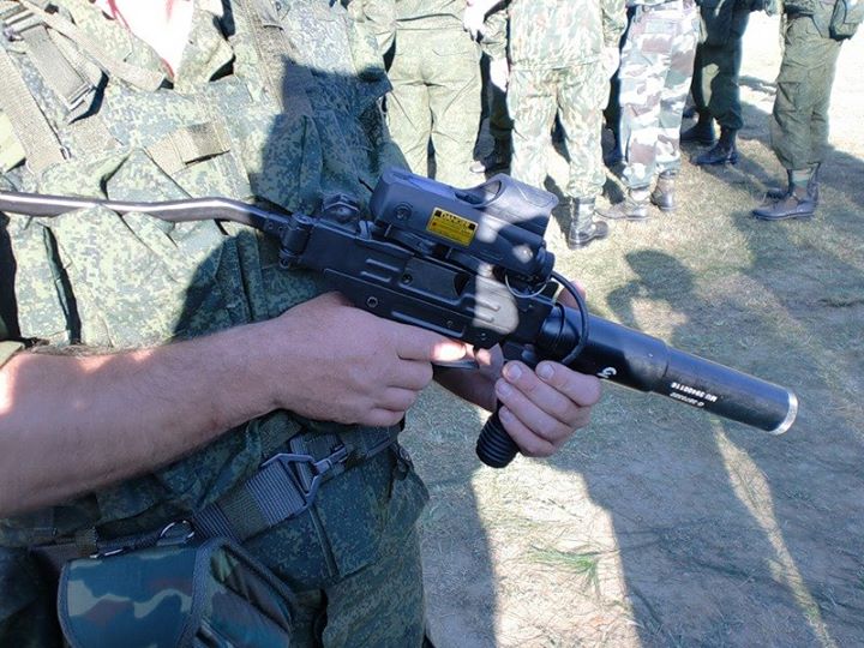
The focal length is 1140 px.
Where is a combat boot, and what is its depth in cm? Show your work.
Location: (792, 198)
Endpoints: (761, 220), (817, 180)
Size in the image = √((817 − 761)² + (220 − 180)²) = 69 px
Real size ≈ 29.1 cm
Depth = focal length × real size / size in the image = 1140 × 29.1 / 69 = 480.8 cm
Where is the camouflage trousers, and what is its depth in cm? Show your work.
Location: (436, 101)
Endpoints: (430, 30), (442, 181)
Size in the image = √((442 − 430)² + (181 − 30)²) = 151 px
Real size ≈ 64.4 cm
Depth = focal length × real size / size in the image = 1140 × 64.4 / 151 = 486.2 cm
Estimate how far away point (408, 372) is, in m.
2.022
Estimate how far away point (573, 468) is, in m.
3.426
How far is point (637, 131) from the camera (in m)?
4.793
